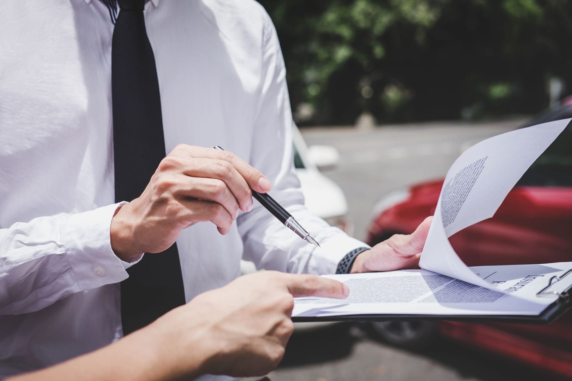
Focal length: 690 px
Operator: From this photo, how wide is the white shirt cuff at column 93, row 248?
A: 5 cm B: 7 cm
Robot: B
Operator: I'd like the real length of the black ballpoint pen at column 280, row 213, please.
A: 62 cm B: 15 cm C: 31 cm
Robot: B
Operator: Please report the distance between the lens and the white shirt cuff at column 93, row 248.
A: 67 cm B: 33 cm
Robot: A
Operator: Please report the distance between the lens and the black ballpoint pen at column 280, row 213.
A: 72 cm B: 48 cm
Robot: A
